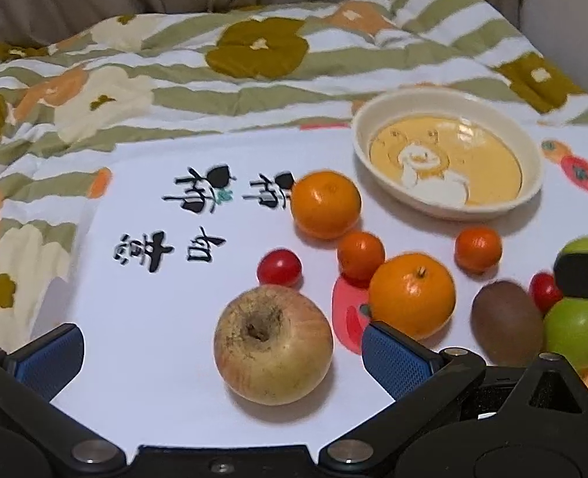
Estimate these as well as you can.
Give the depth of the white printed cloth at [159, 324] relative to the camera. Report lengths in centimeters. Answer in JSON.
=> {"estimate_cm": 31.4}
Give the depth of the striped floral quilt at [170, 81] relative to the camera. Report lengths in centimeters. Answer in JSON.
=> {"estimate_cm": 93.2}
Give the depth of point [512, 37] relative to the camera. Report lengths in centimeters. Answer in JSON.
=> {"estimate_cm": 96.2}
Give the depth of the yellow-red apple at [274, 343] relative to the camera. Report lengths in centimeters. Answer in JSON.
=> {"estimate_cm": 23.7}
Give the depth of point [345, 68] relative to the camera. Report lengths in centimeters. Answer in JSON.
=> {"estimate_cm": 89.0}
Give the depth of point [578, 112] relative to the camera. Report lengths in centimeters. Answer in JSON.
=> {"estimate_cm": 73.2}
